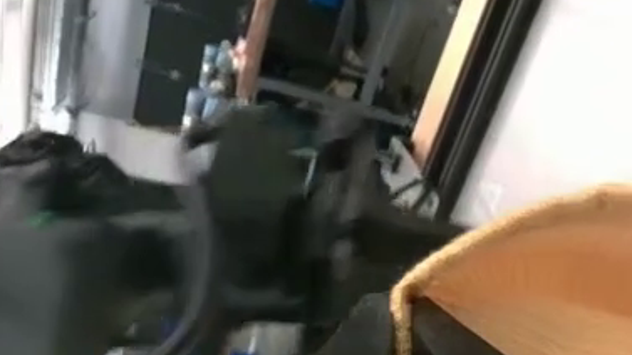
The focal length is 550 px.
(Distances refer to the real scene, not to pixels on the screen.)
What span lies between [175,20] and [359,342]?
4.669 metres

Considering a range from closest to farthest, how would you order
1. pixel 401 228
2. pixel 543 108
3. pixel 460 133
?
pixel 401 228
pixel 543 108
pixel 460 133

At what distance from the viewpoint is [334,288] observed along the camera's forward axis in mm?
227

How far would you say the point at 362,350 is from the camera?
7.7 cm

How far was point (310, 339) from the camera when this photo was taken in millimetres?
225

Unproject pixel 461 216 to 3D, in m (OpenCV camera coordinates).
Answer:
(0.147, 0.040, 0.536)

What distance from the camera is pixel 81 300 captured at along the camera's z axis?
0.698 feet

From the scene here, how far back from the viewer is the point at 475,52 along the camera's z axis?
556 millimetres

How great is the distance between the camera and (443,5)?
3.075 metres

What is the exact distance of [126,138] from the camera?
4.704 m

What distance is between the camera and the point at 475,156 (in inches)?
21.15

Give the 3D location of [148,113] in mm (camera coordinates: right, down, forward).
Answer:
(-1376, -523, 4635)

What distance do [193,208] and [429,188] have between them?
0.401 m

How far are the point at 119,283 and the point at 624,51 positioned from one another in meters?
0.344

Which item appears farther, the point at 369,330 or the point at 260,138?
the point at 260,138

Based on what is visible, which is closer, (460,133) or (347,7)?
(460,133)

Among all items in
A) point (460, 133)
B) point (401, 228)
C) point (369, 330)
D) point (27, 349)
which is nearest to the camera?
point (369, 330)

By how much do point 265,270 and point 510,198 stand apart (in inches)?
11.60

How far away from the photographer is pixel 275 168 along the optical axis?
9.41 inches

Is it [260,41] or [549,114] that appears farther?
[260,41]

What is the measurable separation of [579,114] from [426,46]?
2933 mm

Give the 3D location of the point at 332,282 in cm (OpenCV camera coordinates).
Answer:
(0.8, 4.5, 23.0)

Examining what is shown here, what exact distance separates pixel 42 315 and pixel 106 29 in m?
4.678
